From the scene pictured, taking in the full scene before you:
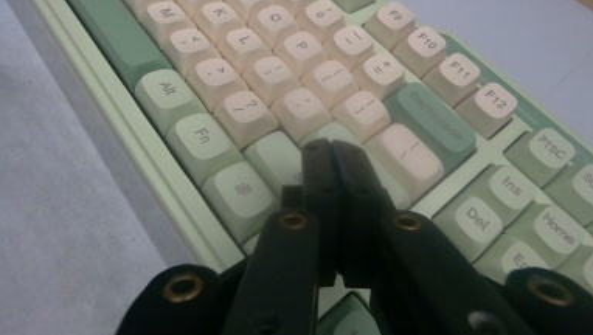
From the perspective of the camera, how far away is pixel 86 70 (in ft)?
0.419

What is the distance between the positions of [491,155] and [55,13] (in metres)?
0.185

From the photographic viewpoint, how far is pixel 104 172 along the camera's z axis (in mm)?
129

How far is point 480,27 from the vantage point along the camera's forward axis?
0.745 ft

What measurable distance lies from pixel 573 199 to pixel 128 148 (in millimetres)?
159

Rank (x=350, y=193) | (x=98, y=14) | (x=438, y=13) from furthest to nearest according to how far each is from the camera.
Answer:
(x=438, y=13) → (x=98, y=14) → (x=350, y=193)

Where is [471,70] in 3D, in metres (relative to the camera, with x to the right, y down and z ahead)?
(0.072, -0.040, 0.136)

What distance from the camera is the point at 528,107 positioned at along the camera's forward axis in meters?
0.145

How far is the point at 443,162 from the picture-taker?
0.122 meters

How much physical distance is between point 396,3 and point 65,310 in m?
0.173

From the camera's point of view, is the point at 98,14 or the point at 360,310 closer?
the point at 360,310

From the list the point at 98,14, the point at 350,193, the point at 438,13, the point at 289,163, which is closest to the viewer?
the point at 350,193

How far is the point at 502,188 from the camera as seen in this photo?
0.380 ft

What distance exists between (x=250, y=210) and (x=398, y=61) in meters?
0.095

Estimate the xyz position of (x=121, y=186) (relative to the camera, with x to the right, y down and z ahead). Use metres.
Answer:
(-0.065, 0.007, 0.127)

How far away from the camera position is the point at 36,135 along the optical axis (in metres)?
0.131

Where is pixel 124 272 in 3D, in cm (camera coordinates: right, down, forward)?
(-5.7, 3.5, 11.3)

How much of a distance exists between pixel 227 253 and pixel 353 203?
0.045 m

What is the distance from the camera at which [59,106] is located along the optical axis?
13.9 cm

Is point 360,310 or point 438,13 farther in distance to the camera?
point 438,13

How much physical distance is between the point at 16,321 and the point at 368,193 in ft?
0.361

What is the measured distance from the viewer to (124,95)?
122 millimetres

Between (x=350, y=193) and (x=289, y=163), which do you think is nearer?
(x=350, y=193)
